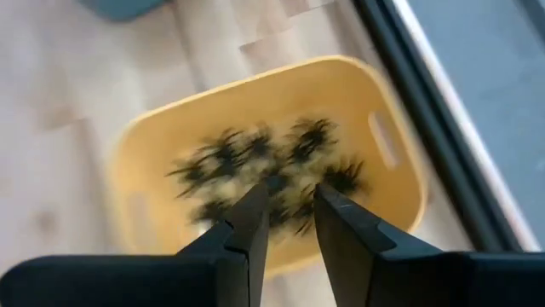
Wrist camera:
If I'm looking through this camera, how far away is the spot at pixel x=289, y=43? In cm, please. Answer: 21.9 centimeters
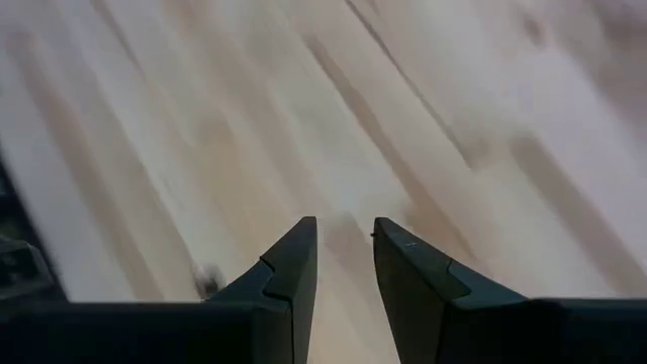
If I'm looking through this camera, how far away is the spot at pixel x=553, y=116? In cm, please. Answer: 20.8 centimeters
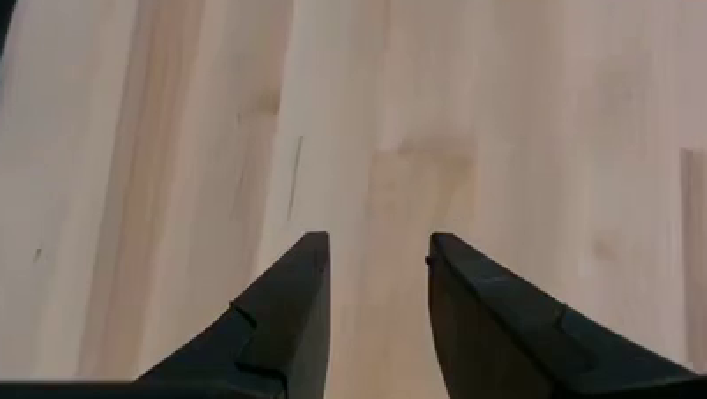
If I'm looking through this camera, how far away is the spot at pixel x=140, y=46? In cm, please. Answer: 26.7 centimeters
